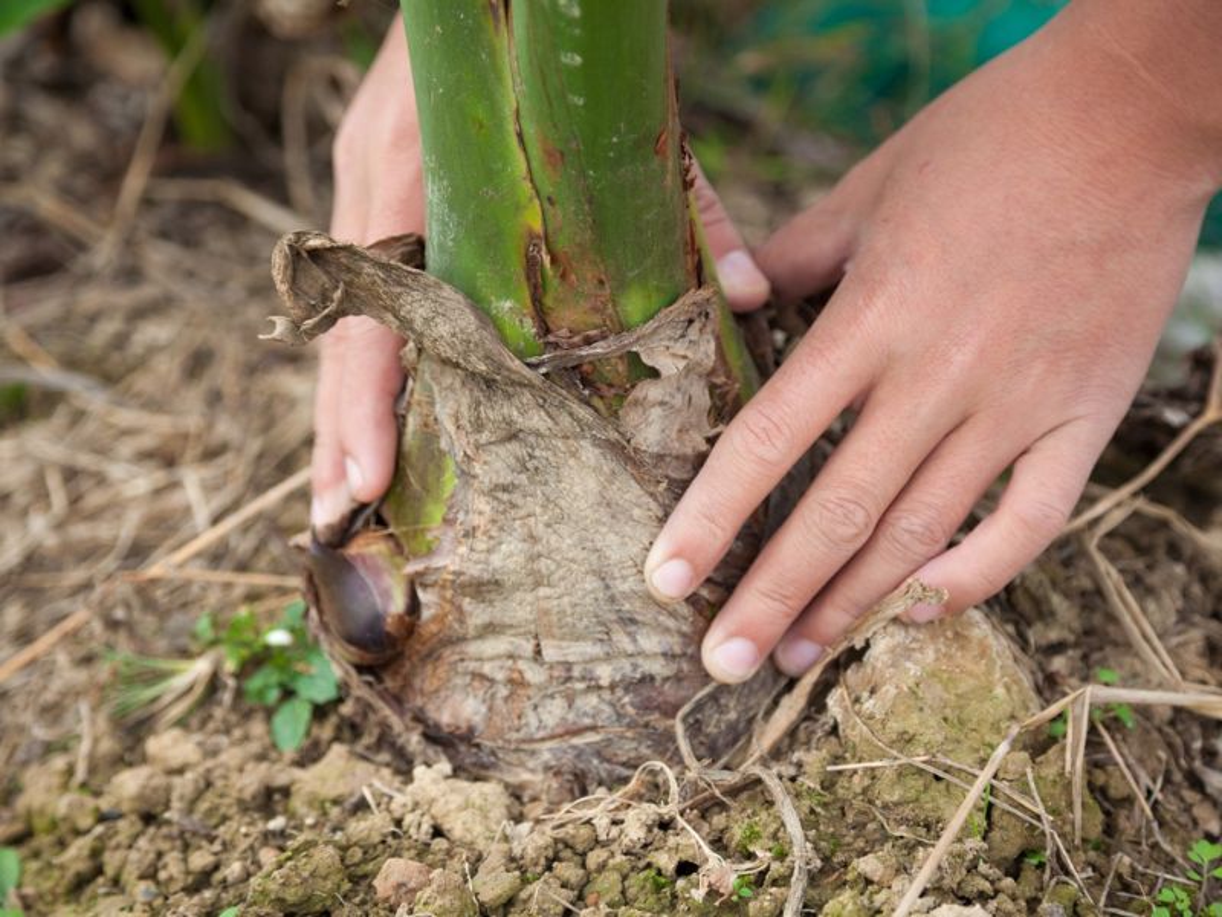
Prompt: how long is the small stone near (460, 804) actually, not in the image
Response: 28 millimeters

Prompt: What is the true 3D distance from the small stone near (460, 804) to the dried leaf sheath near (535, 537)?
Response: 78 millimeters

Prompt: length the green shoot near (242, 659) please
Response: 66 millimeters

Prompt: Which is further off, the green shoot near (242, 659) or the dried leaf sheath near (535, 537)?
Response: The green shoot

